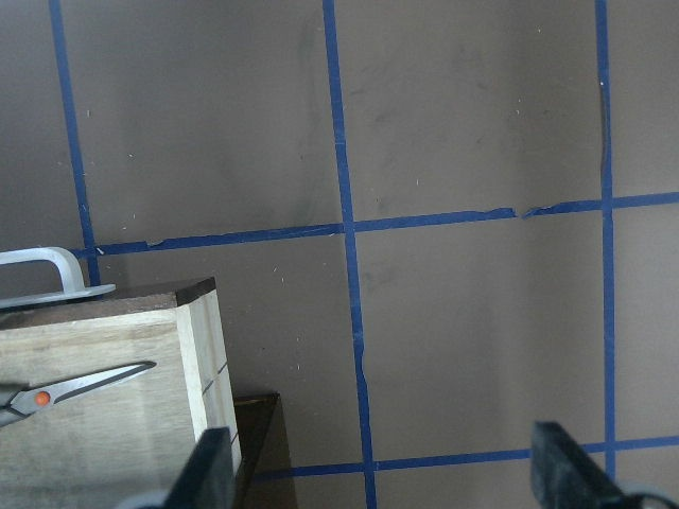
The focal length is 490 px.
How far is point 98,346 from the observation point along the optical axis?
350 millimetres

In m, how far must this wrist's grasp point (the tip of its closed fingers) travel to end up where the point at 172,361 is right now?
0.232

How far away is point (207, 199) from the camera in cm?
45.6

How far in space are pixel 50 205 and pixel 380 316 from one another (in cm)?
32.6

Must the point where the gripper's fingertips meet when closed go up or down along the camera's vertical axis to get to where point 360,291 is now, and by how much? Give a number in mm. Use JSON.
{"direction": "up", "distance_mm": 25}

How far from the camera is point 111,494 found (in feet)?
1.171

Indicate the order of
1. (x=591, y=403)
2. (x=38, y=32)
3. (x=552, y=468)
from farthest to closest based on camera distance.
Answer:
1. (x=591, y=403)
2. (x=38, y=32)
3. (x=552, y=468)

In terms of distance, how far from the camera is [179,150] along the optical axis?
1.476ft

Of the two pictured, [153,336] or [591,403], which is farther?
[591,403]

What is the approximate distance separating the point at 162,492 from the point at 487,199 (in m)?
0.359

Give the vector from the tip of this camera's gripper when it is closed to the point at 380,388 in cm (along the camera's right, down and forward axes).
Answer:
(2.6, 7.1, 31.9)

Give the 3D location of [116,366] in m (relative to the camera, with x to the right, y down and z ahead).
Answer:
(-0.160, 0.079, 0.351)

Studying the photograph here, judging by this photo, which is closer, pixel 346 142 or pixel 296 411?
pixel 346 142

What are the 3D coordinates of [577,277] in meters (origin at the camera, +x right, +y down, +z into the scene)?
(0.222, 0.020, 0.462)

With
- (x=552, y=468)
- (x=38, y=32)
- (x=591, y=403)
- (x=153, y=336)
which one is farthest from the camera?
(x=591, y=403)

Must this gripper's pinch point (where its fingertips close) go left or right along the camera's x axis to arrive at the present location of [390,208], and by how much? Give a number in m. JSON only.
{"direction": "right", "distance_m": 0.034}

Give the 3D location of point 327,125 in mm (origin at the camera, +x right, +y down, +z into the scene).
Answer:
(-12, -118, 445)

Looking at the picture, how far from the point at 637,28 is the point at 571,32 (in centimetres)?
5.8

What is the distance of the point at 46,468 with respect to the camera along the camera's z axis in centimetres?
35.7

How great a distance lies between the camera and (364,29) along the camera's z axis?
433mm

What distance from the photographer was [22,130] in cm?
44.9

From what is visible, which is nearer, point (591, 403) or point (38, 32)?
point (38, 32)

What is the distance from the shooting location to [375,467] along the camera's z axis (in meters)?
0.491

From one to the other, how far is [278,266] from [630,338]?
0.343 m

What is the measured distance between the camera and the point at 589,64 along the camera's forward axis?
0.434 metres

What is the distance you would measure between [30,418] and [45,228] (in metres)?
0.187

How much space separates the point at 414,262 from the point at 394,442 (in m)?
0.181
